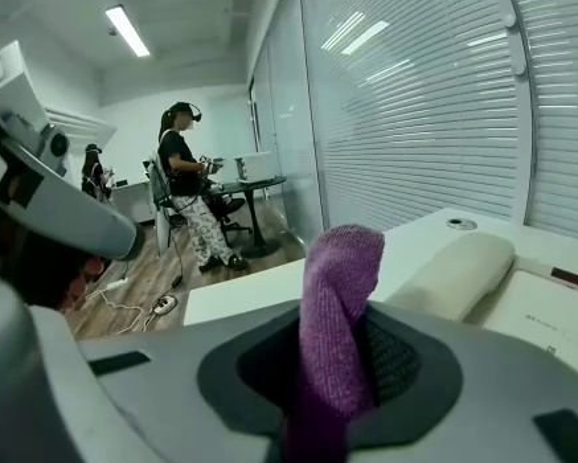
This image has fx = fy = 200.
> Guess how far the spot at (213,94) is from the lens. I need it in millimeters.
3471mm
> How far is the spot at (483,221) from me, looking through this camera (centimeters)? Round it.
31cm
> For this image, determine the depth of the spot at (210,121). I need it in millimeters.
3643mm
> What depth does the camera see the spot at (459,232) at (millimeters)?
304mm
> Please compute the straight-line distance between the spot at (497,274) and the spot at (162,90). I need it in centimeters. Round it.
501cm
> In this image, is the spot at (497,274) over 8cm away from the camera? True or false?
true
